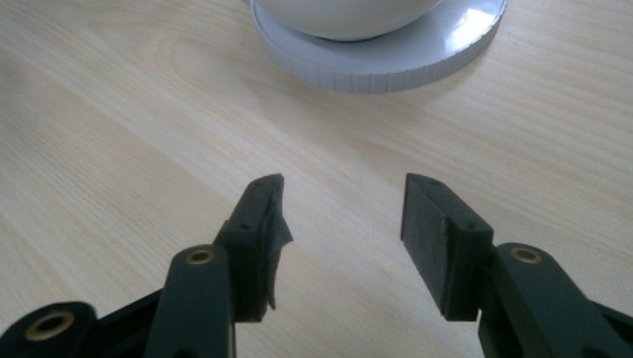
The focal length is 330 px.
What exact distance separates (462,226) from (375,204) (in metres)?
0.092

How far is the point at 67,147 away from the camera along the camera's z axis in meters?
0.206

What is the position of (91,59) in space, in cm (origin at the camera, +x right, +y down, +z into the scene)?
(-16.7, -8.9, 24.1)

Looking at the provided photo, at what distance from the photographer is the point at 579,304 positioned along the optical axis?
0.056 m

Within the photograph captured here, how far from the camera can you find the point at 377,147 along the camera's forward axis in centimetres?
17.8

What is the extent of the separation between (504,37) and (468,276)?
18.7 cm

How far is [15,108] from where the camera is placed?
22.8 cm

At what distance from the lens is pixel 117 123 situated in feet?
0.687

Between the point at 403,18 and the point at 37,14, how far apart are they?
0.308 meters

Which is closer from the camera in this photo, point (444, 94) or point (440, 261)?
point (440, 261)

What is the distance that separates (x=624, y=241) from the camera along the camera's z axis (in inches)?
5.59

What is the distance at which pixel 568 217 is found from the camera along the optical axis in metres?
0.149

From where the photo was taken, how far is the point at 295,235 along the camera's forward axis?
0.162 metres

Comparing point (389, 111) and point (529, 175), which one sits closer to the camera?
point (529, 175)

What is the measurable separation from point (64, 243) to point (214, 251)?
15.8 centimetres

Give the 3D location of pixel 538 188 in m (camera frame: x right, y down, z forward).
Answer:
(0.106, 0.005, 0.157)

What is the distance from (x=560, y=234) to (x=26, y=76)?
1.157 feet

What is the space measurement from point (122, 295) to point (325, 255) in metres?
0.101

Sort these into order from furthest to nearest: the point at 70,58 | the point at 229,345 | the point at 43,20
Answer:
1. the point at 43,20
2. the point at 70,58
3. the point at 229,345

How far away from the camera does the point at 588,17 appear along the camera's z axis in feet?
0.660

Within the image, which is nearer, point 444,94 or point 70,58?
point 444,94

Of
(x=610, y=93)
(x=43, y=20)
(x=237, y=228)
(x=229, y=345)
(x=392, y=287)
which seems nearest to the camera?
(x=229, y=345)

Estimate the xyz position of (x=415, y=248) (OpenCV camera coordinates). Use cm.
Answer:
(2.9, 2.0, 9.7)
